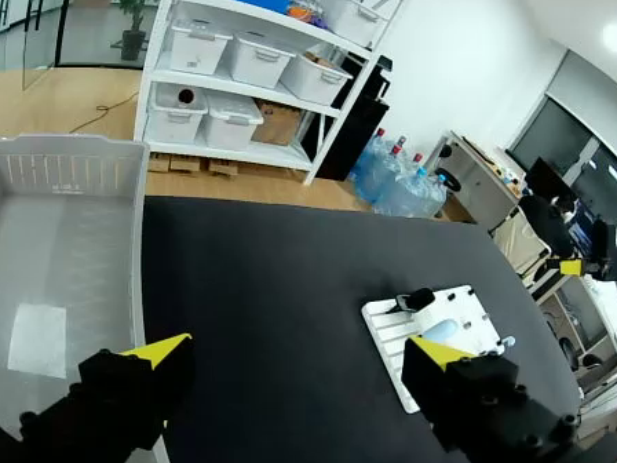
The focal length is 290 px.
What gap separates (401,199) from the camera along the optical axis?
1.867 meters

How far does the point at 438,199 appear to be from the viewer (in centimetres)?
191.2

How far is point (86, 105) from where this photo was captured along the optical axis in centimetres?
160.8

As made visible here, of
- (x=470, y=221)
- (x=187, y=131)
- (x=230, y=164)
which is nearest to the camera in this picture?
(x=187, y=131)

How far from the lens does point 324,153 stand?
184.0cm

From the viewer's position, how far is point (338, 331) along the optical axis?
0.327 m

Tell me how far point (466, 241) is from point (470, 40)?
2200 millimetres

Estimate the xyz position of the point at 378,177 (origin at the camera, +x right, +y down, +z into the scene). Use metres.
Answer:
(0.497, -0.387, 2.005)

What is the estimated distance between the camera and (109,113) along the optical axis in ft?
5.416

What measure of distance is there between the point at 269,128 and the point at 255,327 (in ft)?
5.417

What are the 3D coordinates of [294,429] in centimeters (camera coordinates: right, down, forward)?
(-1.2, 18.2, 22.3)

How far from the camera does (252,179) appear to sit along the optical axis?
1.773 metres

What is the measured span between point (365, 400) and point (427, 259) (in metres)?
0.332

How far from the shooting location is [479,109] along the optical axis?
7.723 feet

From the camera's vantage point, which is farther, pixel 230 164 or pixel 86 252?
pixel 230 164

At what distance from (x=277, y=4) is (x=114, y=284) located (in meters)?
1.404

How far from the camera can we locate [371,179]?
2.060m

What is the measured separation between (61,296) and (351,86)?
1708 millimetres

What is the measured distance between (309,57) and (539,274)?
6.996ft

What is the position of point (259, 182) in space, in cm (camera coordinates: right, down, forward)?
(-30.5, -30.6, 178.1)

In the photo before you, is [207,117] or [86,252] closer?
[86,252]

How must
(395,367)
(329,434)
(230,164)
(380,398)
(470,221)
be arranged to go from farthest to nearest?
(470,221) → (230,164) → (395,367) → (380,398) → (329,434)

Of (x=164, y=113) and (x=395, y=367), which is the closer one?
(x=395, y=367)
